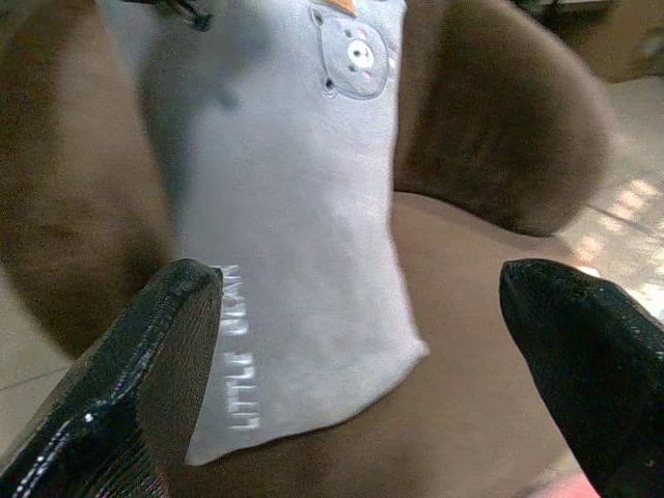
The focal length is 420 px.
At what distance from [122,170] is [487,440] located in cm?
47.5

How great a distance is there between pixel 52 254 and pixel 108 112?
0.159m

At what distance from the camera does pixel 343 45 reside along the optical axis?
34.3cm

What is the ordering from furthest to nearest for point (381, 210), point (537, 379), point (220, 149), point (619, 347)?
point (381, 210)
point (220, 149)
point (537, 379)
point (619, 347)

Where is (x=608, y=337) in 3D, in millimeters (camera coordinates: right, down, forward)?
(45, 15, 68)

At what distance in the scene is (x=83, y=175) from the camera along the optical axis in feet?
1.302

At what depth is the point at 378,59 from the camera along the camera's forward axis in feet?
1.203

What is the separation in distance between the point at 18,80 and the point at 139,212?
156 millimetres

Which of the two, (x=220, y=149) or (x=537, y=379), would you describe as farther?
(x=220, y=149)

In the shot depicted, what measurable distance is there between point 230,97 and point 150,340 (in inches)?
10.88

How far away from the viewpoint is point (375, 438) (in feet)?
1.412

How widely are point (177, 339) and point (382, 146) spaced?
33.7 cm

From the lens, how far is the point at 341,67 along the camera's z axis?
34.3cm

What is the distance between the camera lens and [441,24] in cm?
65.7

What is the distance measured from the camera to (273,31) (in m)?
0.307

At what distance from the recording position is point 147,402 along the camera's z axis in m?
0.062

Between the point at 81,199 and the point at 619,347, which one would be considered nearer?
the point at 619,347

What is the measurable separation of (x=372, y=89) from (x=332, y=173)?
0.086 m

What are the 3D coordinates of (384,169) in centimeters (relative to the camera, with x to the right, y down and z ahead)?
(5.0, -7.1, 39.1)

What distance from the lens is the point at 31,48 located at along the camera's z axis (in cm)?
41.0

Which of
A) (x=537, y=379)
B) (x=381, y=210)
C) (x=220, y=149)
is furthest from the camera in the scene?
(x=381, y=210)

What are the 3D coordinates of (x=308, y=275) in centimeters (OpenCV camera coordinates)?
(-1.8, 2.4, 34.9)
